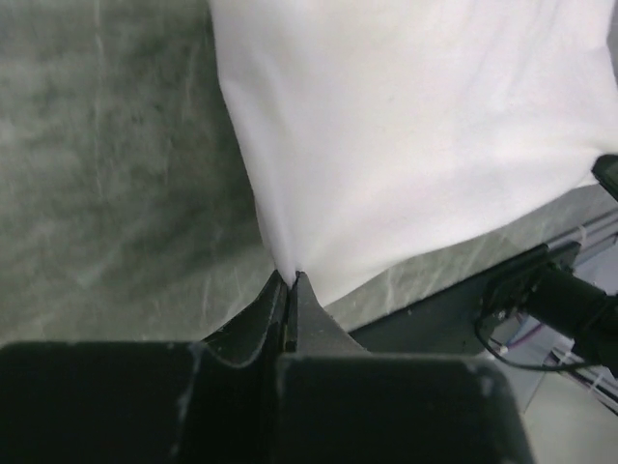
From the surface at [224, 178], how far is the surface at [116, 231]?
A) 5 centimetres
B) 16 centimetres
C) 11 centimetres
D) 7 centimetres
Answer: A) 5 centimetres
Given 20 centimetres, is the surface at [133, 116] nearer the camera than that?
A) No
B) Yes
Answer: B) Yes
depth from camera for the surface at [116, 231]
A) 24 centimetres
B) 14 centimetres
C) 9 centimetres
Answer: B) 14 centimetres
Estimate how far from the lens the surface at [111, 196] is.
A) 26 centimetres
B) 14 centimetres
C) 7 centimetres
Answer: B) 14 centimetres
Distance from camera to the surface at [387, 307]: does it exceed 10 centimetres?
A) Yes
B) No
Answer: A) Yes
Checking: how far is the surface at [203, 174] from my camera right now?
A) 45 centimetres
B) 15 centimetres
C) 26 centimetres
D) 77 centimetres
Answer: B) 15 centimetres
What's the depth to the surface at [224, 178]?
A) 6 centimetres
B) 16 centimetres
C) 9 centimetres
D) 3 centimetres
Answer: B) 16 centimetres
